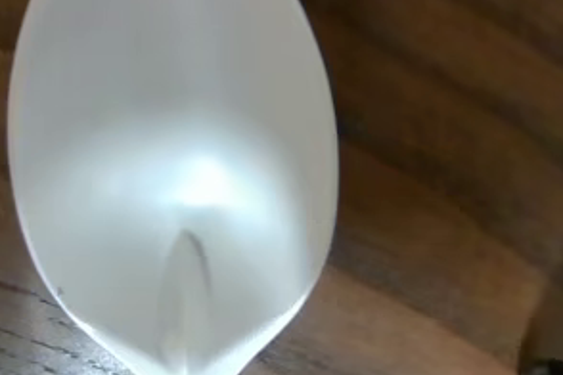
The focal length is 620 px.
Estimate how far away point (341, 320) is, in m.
0.093
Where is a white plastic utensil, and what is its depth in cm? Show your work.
Position in the image: (173, 140)
Opposite edges: (16, 197), (336, 197)
Size in pixels = 336 - 16 = 320 px
Real size ≈ 3.8 cm
Depth = focal length × real size / size in pixels = 620 × 3.8 / 320 = 7.4 cm
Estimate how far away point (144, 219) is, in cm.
7.7
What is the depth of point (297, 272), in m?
0.081
